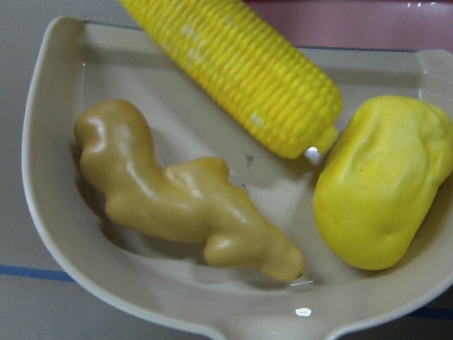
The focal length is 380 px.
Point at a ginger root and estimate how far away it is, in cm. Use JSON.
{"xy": [173, 200], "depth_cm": 18.4}
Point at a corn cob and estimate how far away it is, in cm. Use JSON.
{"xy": [229, 55], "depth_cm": 20.4}
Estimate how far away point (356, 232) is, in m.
0.188
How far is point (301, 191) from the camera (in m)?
0.227
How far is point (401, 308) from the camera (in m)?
0.162
